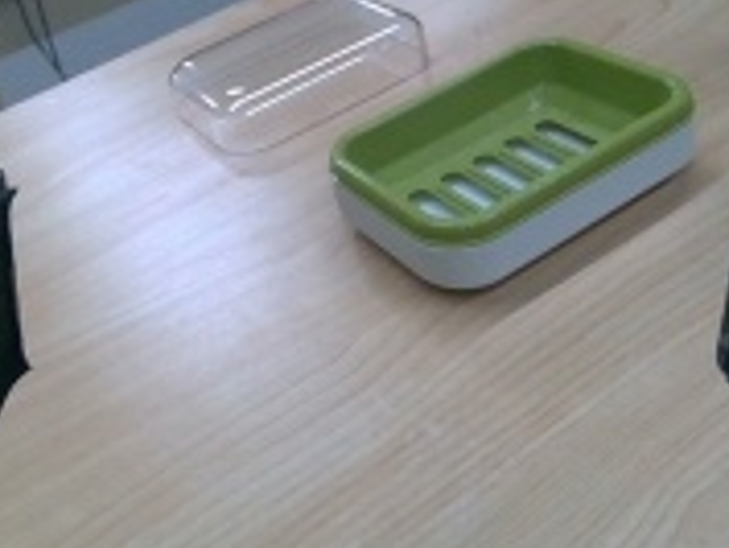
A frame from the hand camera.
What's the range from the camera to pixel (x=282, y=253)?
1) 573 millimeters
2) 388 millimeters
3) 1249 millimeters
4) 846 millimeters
2
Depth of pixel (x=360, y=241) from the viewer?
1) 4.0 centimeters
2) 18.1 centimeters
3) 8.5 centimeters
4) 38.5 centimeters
4
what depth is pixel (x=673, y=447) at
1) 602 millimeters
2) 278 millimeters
2
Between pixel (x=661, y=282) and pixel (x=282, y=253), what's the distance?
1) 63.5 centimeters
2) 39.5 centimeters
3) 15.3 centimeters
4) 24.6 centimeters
3
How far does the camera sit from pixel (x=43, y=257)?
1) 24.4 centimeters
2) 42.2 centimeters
2
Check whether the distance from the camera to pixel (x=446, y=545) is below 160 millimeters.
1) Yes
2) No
2
